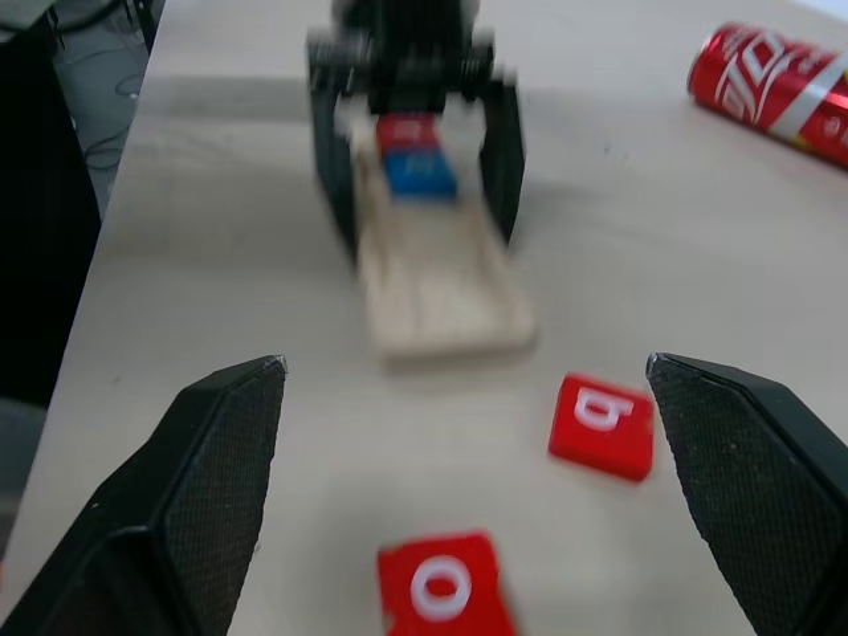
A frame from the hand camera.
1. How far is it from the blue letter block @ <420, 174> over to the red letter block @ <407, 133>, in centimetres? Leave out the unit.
3.2
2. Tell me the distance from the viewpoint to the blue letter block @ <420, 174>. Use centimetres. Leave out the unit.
24.0
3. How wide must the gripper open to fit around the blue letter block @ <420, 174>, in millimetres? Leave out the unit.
30
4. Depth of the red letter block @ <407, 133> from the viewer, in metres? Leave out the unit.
0.259
